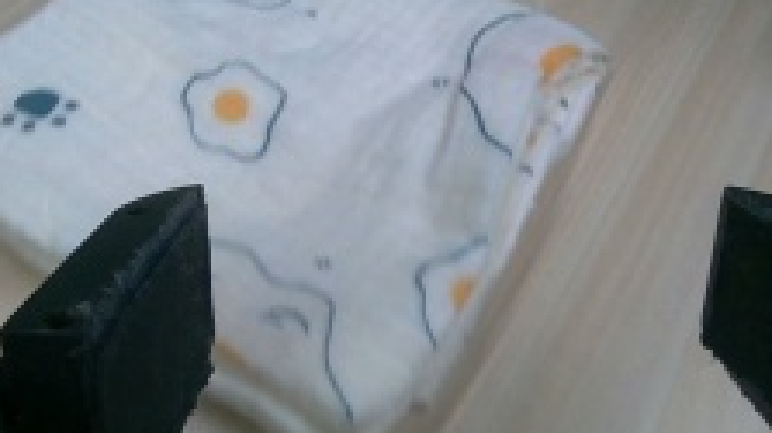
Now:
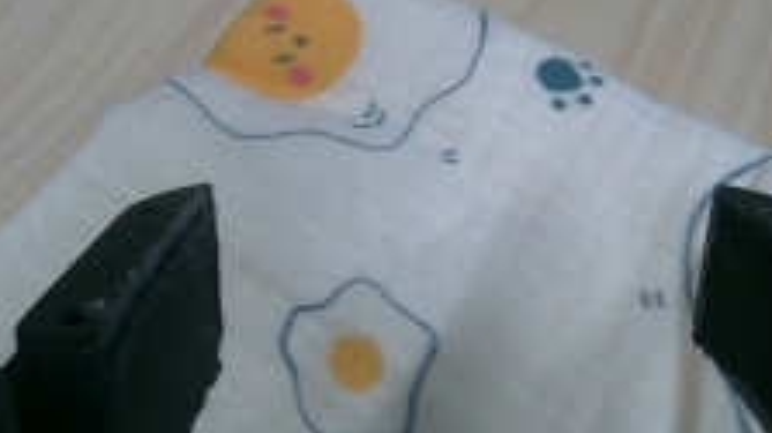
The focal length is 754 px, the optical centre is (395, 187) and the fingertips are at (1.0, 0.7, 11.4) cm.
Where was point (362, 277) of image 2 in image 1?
[240, 60]
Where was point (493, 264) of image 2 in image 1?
[335, 63]
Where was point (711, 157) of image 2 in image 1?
[490, 10]
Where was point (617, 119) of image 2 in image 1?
out of view
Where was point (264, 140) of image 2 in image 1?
out of view
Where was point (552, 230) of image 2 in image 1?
[378, 49]
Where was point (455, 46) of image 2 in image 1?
out of view
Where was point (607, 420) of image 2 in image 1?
[397, 136]
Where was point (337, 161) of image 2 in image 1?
[234, 12]
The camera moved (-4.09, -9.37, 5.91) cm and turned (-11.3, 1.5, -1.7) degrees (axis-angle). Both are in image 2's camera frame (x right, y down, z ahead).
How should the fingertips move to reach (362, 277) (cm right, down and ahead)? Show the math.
In image 1: (240, 60)
Lens distortion: small
With the camera's turn undone = (240, 60) rotated by (11.3, -1.5, 1.7) degrees = (216, -107)
Shift in y = -107 - 277 = -384 px
Pixels from centre = -107 - 187 = -294 px
Depth = (focal length · move down - pixels from centre · move ahead) / shift = (754 · (-9.37) - (-294) · 5.91) / (-384) = (-7064.98 - (-1737.54)) / (-384) = -5327.44 / (-384) = 13.9 cm
Right of the camera = (x - centre x) · depth / focal length = (362 - 395) · 13.9 / 754 = -0.6 cm
Down from the camera = (y - centre y) · depth / focal length = (277 - 187) · 13.9 / 754 = 1.7 cm
From the fingertips = (right, down, depth) - fingertips = (-0.6, 1.7, 13.9) - (1.0, 0.7, 11.4) = (-1.6, 1.0, 2.5) cm
Between the fingers? no
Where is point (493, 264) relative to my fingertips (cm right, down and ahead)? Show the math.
In image 1: (335, 63)
Lens distortion: small
With the camera's turn undone = (335, 63) rotated by (11.3, -1.5, 1.7) degrees = (317, -100)
Shift in y = -100 - 264 = -364 px
Pixels from centre = -100 - 187 = -287 px
Depth = (focal length · move down - pixels from centre · move ahead) / shift = (754 · (-9.37) - (-287) · 5.91) / (-364) = (-7064.98 - (-1696.17)) / (-364) = -5368.81 / (-364) = 14.7 cm
Right of the camera = (x - centre x) · depth / focal length = (493 - 395) · 14.7 / 754 = 1.9 cm
Down from the camera = (y - centre y) · depth / focal length = (264 - 187) · 14.7 / 754 = 1.5 cm
From the fingertips = (right, down, depth) - fingertips = (1.9, 1.5, 14.7) - (1.0, 0.7, 11.4) = (0.9, 0.8, 3.3) cm
Between the fingers? no
